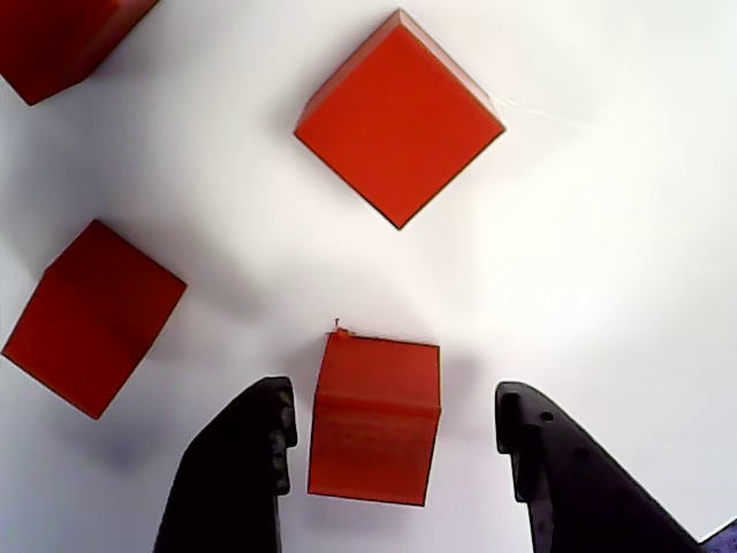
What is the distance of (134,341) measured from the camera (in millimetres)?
93

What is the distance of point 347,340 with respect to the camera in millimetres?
120

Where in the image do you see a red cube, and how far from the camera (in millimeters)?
[374,418], 102 millimeters

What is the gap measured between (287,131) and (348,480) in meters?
0.061

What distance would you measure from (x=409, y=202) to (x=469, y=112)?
15 mm

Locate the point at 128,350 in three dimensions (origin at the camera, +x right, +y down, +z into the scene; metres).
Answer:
(-0.047, 0.013, 0.093)

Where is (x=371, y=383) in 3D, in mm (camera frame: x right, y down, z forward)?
(-7, 19, 107)

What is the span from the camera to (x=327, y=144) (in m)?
0.084

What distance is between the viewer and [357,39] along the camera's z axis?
96 millimetres

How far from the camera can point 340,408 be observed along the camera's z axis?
102mm

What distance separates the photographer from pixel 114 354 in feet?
0.303

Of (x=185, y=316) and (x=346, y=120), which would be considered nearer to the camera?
(x=346, y=120)

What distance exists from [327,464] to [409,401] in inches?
0.73

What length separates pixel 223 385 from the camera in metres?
0.124

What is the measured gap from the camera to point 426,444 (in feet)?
0.341
